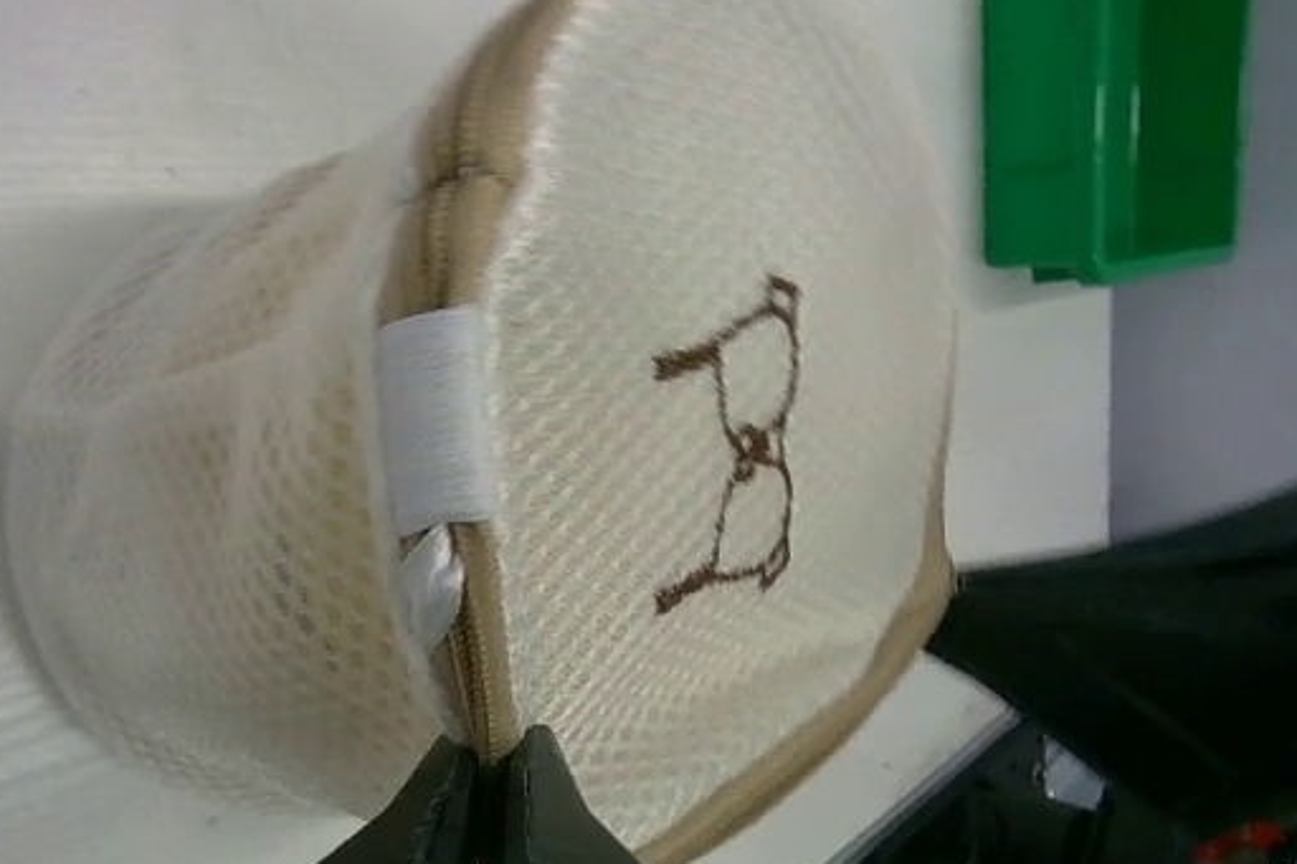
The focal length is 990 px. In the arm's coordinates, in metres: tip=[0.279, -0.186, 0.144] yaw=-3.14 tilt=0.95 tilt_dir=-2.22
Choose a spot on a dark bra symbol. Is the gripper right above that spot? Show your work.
Dark bra symbol: pixel (756, 439)
Spot straight below the gripper: (174, 598)
Offset right in the picture ~ 0.051 m
Offset up in the picture ~ 0.042 m
Picture right, in the arm's axes = (cos(yaw), sin(yaw)) = (cos(-3.14), sin(-3.14)) = (-1.000, -0.002)
Picture up, in the arm's axes = (-sin(yaw), cos(yaw)) = (0.002, -1.000)
Move = offset right * picture right + offset up * picture up = 0.051 * (-1.000, -0.002) + 0.042 * (0.002, -1.000) = (-0.051, -0.042) m
New position = tip + move = (0.279, -0.186) + (-0.051, -0.042) = (0.228, -0.228) m
Length of the move = sqrt((-0.051)**2 + (-0.042)**2) = 0.066 m
Lined up (within 0.02 m)? 0.066 >= 0.02, so no
